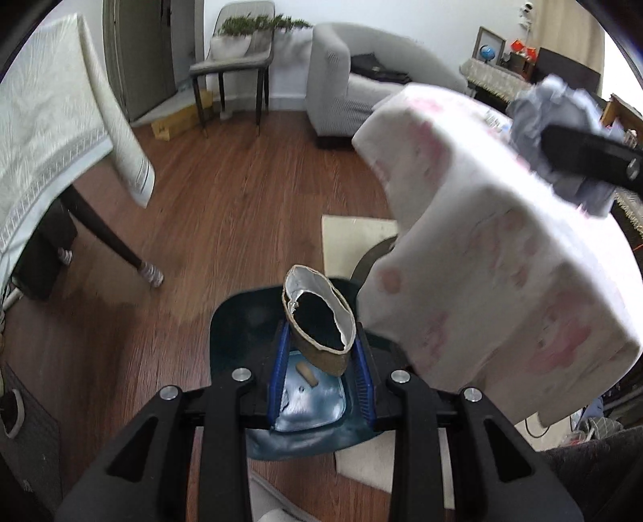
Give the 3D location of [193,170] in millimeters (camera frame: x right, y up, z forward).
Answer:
(-568, 432, 947)

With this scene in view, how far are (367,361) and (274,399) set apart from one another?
0.132 ft

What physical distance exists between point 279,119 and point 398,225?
1389 mm

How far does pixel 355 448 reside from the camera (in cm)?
41.6

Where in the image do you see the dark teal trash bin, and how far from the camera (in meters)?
(241,321), 0.369 meters

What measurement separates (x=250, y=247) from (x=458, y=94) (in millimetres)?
666

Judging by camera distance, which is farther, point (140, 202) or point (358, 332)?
point (140, 202)

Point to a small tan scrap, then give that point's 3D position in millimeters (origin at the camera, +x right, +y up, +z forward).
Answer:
[307, 375], at (-27, -242, 508)

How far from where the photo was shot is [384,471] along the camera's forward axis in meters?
0.377

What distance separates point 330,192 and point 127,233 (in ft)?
2.620

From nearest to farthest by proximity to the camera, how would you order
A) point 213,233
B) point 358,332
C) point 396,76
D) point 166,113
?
point 358,332 → point 213,233 → point 396,76 → point 166,113

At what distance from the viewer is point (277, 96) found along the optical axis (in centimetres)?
135.0

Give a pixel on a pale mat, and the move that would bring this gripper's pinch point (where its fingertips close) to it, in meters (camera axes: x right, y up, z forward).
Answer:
(354,241), offset (0.110, 0.112, 0.642)

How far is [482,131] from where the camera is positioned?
7.20 inches

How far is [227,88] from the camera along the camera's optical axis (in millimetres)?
1267

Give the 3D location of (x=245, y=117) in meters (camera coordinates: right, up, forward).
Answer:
(-0.474, 0.955, 1.323)

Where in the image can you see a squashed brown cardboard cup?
(319, 323)

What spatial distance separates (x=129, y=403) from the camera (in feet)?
1.337

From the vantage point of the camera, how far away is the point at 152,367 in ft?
1.568

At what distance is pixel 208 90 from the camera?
1.244 metres

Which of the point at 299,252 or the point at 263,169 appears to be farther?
the point at 263,169
